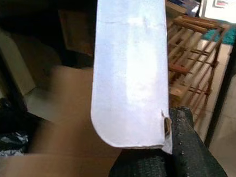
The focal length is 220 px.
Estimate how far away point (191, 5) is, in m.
1.087
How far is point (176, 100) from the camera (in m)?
0.561
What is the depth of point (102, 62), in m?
0.072
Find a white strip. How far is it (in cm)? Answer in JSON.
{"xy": [131, 55], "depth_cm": 7.4}
